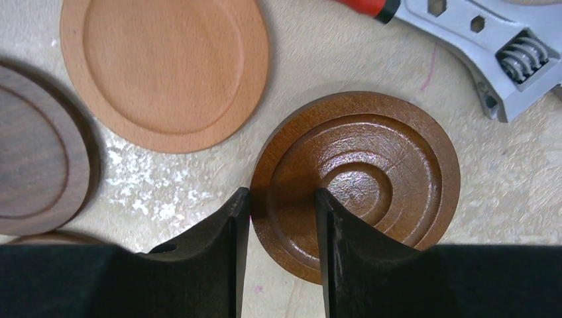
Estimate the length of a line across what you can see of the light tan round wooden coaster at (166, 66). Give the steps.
Actual size ≈ 8.7 cm
Edges: (69, 76), (267, 76)
Apparent size = 267 - 69 = 198 px
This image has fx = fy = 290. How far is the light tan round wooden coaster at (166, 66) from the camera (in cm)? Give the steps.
Distance from the camera = focal length · actual size / apparent size = 290 · 8.7 / 198 = 12.7 cm
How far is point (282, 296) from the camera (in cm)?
18.1
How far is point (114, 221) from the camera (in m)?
0.158
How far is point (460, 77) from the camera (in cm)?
14.2
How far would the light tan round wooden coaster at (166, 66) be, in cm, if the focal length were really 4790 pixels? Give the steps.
Distance from the camera = focal length · actual size / apparent size = 4790 · 8.7 / 198 = 210.5 cm
